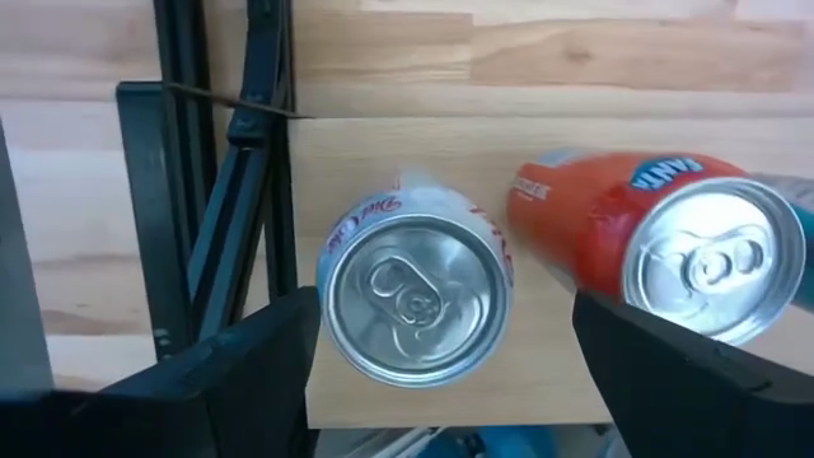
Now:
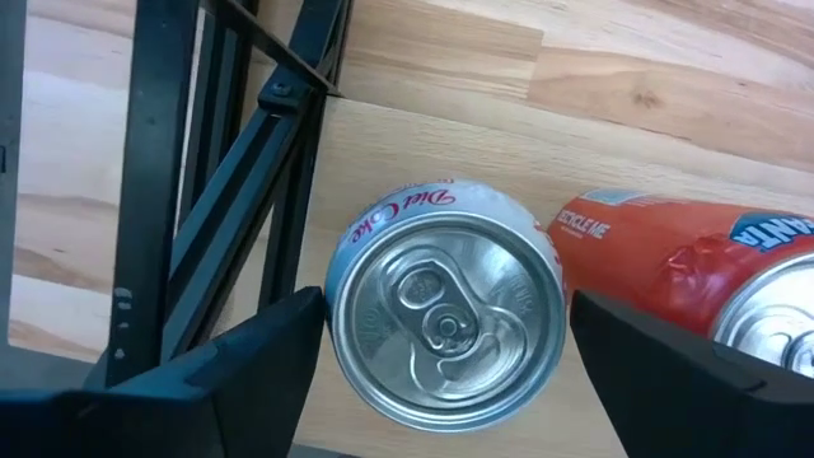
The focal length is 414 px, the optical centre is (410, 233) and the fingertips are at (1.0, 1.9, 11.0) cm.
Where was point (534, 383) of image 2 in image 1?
[496, 331]
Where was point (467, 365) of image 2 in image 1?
[438, 331]
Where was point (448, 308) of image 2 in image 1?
[413, 291]
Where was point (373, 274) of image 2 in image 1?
[349, 275]
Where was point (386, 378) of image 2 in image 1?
[376, 352]
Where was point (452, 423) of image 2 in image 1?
[437, 377]
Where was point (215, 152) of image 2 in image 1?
[200, 195]
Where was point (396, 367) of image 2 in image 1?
[382, 342]
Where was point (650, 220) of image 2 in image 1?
[577, 177]
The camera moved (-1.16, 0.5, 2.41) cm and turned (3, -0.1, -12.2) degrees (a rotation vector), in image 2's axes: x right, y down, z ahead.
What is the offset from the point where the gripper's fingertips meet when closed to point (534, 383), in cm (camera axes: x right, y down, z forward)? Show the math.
In image 1: (496, 331)
Lens distortion: small
With the camera's turn undone = (496, 331) rotated by (-3, 0.1, 12.2) degrees = (473, 370)
Parallax in x = 473 - 534 = -61 px
Pixels from centre = 473 - 410 = 63 px
Depth = (focal length * move right - pixels from centre * move ahead) / parallax = (414 * (-1.16) - 63 * 2.41) / (-61) = (-480.24 - 151.83) / (-61) = -632.07 / (-61) = 10.4 cm
Right of the camera = (x - centre x) * depth / focal length = (534 - 410) * 10.4 / 414 = 3.1 cm
Down from the camera = (y - centre y) * depth / focal length = (383 - 233) * 10.4 / 414 = 3.8 cm
Offset = (right, down, depth) - fingertips = (3.1, 3.8, 10.4) - (1.0, 1.9, 11.0) = (2.1, 1.9, -0.6) cm
If I closed now, would that point be between the fingertips? maybe
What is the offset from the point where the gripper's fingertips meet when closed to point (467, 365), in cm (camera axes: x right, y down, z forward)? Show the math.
In image 1: (438, 331)
Lens distortion: small
With the camera's turn undone = (438, 331) rotated by (-3, 0.1, 12.2) degrees = (415, 358)
Parallax in x = 415 - 467 = -52 px
Pixels from centre = 415 - 410 = 5 px
Depth = (focal length * move right - pixels from centre * move ahead) / parallax = (414 * (-1.16) - 5 * 2.41) / (-52) = (-480.24 - 12.05) / (-52) = -492.29 / (-52) = 9.5 cm
Right of the camera = (x - centre x) * depth / focal length = (467 - 410) * 9.5 / 414 = 1.3 cm
Down from the camera = (y - centre y) * depth / focal length = (365 - 233) * 9.5 / 414 = 3.0 cm
Offset = (right, down, depth) - fingertips = (1.3, 3.0, 9.5) - (1.0, 1.9, 11.0) = (0.3, 1.1, -1.5) cm
If I closed now, would that point be between the fingertips? yes
